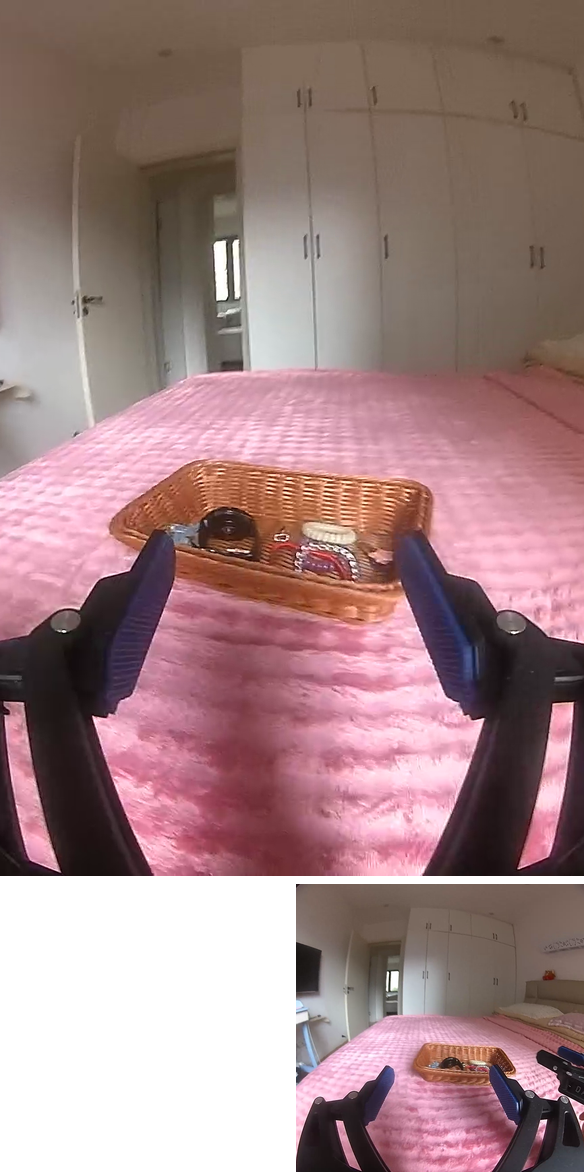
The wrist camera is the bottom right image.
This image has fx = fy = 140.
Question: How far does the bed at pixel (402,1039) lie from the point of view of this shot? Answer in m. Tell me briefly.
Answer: Roughly 0.71 m from the viewpoint.

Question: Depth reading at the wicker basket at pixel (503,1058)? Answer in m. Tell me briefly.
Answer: Roughly 0.41 m from the viewpoint.

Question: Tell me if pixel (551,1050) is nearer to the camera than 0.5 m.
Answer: Nope.

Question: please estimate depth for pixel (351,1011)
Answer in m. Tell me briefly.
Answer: Roughly 2.06 m.

